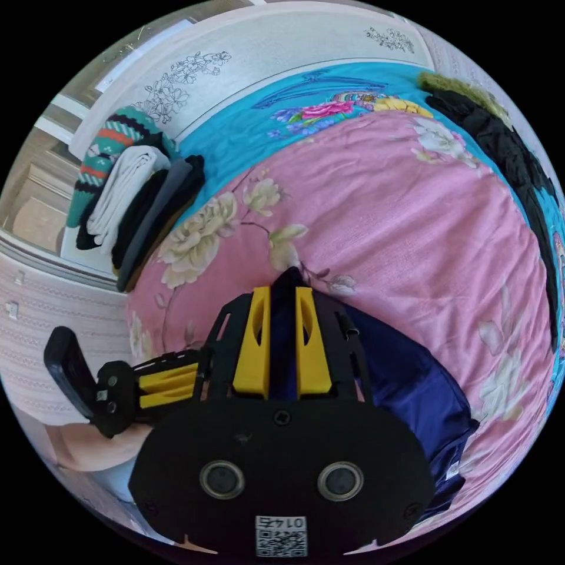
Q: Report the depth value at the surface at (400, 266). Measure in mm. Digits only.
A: 118
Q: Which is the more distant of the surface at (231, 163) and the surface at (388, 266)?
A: surface at (231, 163)
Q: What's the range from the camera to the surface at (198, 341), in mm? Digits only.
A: 183
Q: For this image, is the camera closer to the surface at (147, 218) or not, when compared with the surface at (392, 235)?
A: no
